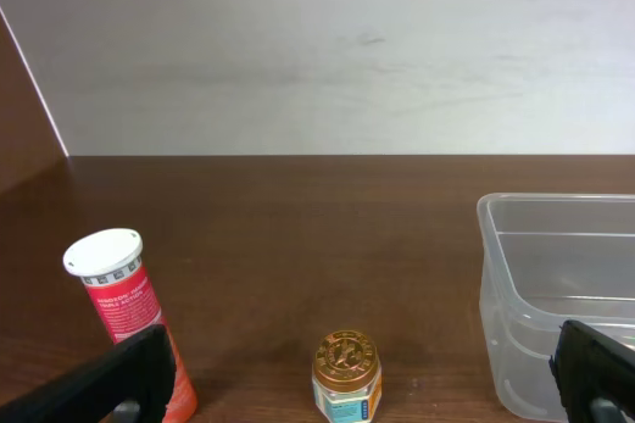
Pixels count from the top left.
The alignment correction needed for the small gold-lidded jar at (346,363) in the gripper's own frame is 13mm left and 119mm down.
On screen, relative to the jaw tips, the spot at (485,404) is lower.
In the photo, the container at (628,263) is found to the right of the gripper.
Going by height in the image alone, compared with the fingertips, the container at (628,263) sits higher.
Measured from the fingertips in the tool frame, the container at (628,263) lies 209mm right, 109mm down and 192mm forward.
